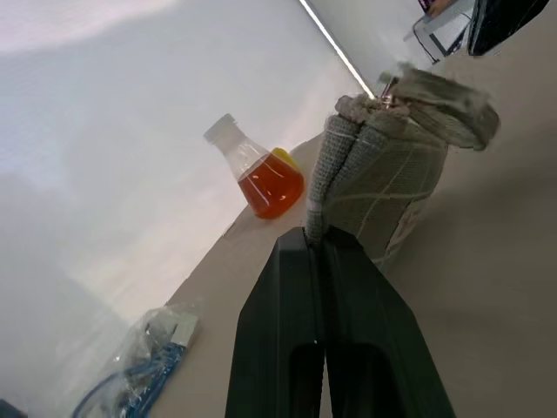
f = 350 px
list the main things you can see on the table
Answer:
flask of orange-red liquid, woven grey fabric item, roll of tape, clear plastic bag with blue item
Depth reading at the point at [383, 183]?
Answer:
0.111 m
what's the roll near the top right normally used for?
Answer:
sticking or sealing things
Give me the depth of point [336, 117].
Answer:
0.075 m
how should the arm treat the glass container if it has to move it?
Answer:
keep it upright, grip gently
